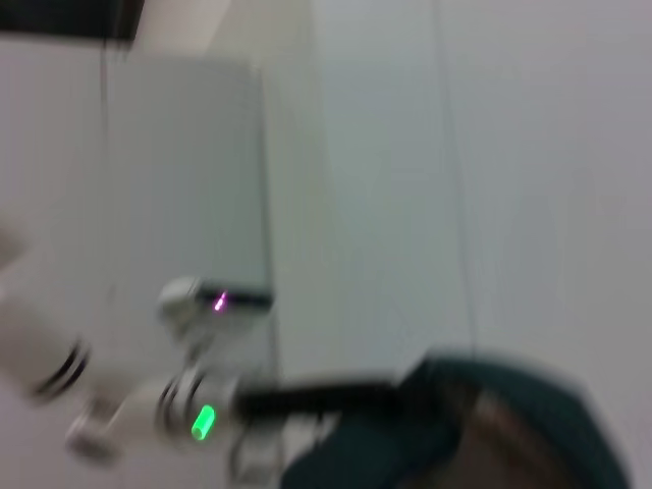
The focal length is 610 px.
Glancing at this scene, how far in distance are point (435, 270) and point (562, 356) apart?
0.722 feet

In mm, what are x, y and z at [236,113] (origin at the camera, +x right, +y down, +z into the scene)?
(-216, -300, 1393)

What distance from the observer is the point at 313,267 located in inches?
45.42

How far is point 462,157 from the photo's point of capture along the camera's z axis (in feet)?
2.441

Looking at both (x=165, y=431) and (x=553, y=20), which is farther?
(x=553, y=20)

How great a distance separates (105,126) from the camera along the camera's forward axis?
4.338 ft

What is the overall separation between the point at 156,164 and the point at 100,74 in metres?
0.220

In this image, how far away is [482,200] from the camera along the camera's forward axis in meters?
0.716

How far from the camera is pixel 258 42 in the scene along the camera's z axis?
1.377 meters

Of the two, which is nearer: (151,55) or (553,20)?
(553,20)

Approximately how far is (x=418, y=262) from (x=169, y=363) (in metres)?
0.714

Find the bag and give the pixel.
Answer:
[499, 427]

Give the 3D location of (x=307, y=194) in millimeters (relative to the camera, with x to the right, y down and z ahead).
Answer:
(-49, -100, 1168)

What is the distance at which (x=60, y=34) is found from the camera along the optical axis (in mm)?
3149

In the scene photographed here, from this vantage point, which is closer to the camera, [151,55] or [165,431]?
[165,431]

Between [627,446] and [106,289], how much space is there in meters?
1.053

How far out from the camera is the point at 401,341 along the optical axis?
0.888 m

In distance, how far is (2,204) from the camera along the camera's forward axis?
1265 mm
